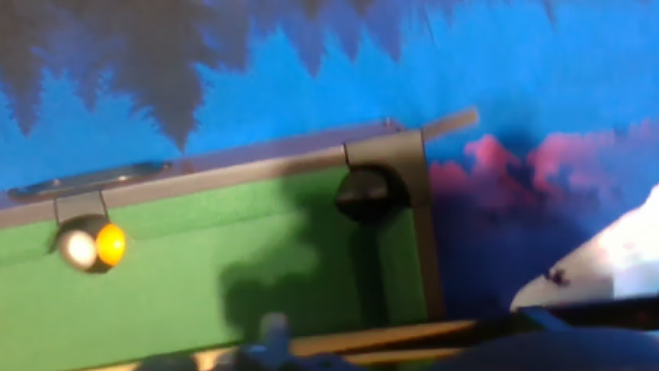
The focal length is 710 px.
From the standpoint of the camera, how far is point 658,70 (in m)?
0.43

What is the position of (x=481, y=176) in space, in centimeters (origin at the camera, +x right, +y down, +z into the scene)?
(9.0, -0.6, 43.2)

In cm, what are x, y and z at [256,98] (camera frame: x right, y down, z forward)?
(-4.3, -5.0, 41.1)

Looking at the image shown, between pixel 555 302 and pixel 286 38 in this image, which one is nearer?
pixel 286 38

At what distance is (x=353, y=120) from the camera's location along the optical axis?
0.42 metres

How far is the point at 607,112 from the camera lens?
432 millimetres

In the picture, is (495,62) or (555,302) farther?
(555,302)

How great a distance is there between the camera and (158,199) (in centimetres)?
34.8

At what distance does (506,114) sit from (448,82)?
4.0 centimetres

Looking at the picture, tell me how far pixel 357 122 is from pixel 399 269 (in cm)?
9.8

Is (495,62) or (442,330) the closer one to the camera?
(442,330)

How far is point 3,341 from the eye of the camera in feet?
1.23

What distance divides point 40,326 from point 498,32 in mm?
303

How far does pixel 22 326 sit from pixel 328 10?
24.1cm

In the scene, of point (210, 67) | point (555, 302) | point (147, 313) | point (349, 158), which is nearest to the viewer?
point (349, 158)

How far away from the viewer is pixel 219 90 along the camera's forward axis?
0.41m

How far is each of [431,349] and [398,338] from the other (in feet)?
0.06

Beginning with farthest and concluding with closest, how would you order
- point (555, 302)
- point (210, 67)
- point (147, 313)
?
point (555, 302), point (210, 67), point (147, 313)

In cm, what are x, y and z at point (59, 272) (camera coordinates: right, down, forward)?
(-14.3, 4.6, 37.2)

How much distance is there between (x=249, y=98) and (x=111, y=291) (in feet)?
0.43

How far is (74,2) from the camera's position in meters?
0.39

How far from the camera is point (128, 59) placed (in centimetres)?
40.1

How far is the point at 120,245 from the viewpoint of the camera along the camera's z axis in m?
0.37
